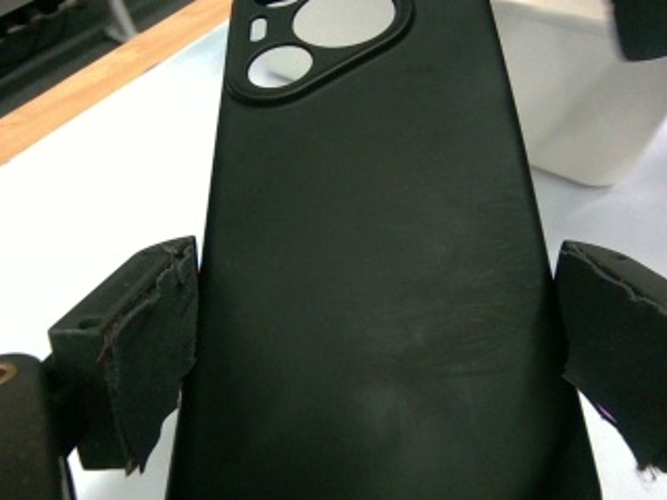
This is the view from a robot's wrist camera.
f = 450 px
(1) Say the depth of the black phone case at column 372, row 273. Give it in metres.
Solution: 0.10 m
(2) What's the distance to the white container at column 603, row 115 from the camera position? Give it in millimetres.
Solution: 219 mm
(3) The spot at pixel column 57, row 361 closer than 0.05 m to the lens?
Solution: no
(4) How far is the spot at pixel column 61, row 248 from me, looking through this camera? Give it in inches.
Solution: 11 in
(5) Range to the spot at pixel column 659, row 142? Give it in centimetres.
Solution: 28 cm
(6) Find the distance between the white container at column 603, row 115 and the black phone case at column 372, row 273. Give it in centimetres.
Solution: 19 cm
